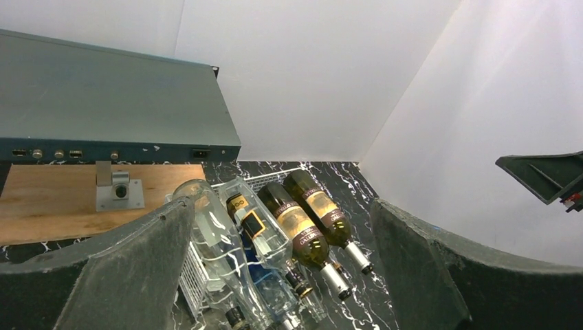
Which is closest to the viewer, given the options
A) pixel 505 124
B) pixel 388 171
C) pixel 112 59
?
pixel 112 59

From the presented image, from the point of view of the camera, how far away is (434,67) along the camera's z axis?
3.166 ft

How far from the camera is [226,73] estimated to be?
78.3 cm

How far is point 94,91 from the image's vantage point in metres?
0.494

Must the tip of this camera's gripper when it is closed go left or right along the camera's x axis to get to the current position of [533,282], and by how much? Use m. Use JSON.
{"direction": "right", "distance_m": 0.046}

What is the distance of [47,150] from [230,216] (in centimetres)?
32.4

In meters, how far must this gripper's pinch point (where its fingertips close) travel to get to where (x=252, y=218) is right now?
0.451

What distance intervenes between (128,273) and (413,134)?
1.073 m

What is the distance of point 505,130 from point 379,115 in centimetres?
42.4

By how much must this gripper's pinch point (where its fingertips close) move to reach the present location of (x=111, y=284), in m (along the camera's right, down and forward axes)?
(-0.045, 0.014, -0.070)

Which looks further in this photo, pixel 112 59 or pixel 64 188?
pixel 64 188

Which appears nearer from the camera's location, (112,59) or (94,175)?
(112,59)

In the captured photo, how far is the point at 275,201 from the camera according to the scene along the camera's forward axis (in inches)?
25.91

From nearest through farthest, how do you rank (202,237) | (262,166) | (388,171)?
(202,237)
(262,166)
(388,171)

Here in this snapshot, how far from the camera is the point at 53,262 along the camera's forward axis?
68 mm

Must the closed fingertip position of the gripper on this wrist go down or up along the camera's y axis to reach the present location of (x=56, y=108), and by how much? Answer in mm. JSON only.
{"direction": "up", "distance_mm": 106}

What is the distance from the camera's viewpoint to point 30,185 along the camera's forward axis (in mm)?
653

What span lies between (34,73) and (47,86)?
3.5cm

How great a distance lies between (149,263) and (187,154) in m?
0.423

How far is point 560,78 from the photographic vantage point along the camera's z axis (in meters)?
0.679

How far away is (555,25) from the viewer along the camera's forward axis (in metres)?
0.687

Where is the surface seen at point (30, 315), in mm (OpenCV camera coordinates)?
(-50, 29, 57)

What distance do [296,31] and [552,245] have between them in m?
0.808

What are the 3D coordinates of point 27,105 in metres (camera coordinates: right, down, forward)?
(-0.370, -0.089, 0.419)

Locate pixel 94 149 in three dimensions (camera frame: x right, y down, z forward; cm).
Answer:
(-28.0, -2.7, 43.0)

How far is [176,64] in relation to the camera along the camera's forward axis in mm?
650
